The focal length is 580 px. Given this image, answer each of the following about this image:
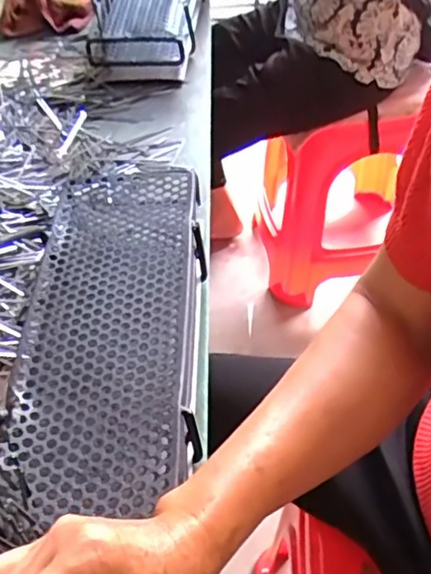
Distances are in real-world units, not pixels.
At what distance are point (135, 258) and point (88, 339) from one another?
0.107 meters

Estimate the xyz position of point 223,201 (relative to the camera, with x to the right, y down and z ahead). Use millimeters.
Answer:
(20, -218, 1538)

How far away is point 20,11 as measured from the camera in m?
1.195

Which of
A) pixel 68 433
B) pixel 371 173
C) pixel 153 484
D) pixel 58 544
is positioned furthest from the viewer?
pixel 371 173

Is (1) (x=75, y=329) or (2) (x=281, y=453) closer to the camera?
(2) (x=281, y=453)

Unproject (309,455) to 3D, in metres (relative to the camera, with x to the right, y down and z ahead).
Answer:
(0.055, 0.100, 0.333)

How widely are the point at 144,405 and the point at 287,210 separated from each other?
98.3 centimetres

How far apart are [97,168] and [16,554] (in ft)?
2.017

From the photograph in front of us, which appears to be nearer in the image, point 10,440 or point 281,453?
point 281,453

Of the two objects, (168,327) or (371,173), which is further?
(371,173)

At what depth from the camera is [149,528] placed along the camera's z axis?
0.277 meters

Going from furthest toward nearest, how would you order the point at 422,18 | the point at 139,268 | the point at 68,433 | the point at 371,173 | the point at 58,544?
1. the point at 371,173
2. the point at 422,18
3. the point at 139,268
4. the point at 68,433
5. the point at 58,544

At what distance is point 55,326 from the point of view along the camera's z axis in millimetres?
494

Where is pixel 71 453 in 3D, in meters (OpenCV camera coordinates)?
(-0.106, 0.123, 0.414)

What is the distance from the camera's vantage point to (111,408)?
438mm

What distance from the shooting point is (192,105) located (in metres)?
0.942

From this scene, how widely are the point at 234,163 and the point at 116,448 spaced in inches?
46.46

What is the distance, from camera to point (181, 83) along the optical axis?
0.985m

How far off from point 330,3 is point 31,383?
2.950 feet

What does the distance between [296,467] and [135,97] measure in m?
0.757

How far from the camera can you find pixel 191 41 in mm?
1042

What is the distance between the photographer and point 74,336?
0.490 metres

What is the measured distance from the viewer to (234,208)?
1578 mm
